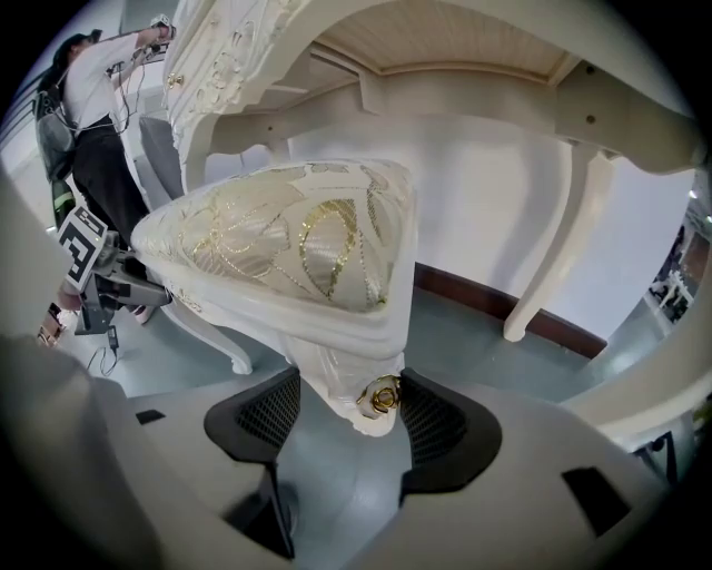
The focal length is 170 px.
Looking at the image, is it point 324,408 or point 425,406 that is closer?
point 425,406

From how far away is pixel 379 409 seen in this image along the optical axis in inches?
3.03

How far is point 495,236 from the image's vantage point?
14.45 inches

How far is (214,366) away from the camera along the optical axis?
0.411 m

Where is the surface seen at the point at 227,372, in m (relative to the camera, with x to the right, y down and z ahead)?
(-0.378, 0.257, 0.400)

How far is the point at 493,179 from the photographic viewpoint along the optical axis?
30.2 cm

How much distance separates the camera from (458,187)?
364mm

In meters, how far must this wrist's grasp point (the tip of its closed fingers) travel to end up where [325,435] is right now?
0.351

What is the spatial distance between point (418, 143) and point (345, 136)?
23.9 centimetres

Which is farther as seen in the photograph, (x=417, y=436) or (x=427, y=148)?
(x=427, y=148)

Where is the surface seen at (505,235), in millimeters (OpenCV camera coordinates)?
(404, -135, 349)

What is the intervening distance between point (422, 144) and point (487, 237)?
0.308 meters

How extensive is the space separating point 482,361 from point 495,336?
4.20 inches

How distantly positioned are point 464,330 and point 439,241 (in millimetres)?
283

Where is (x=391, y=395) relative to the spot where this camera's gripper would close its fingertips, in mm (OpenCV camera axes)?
(26, 4, -29)

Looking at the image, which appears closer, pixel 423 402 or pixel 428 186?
pixel 423 402

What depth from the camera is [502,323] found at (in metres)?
0.441

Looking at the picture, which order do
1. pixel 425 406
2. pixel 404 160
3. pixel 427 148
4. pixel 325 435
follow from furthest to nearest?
1. pixel 404 160
2. pixel 427 148
3. pixel 325 435
4. pixel 425 406

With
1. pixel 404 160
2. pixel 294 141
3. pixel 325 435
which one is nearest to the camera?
pixel 325 435

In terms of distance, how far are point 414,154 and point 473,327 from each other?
537 mm

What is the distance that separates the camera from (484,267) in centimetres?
42.7

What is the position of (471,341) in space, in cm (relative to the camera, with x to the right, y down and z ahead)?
(34.3, 16.1, 42.2)

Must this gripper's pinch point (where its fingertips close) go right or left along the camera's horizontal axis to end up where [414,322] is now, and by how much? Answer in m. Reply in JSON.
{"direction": "right", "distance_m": 0.192}

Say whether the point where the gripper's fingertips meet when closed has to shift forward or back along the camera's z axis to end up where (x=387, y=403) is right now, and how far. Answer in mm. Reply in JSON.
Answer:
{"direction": "back", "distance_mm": 29}

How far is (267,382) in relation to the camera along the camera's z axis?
0.068m

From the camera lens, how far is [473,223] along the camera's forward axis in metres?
0.389

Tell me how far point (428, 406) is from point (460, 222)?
494mm
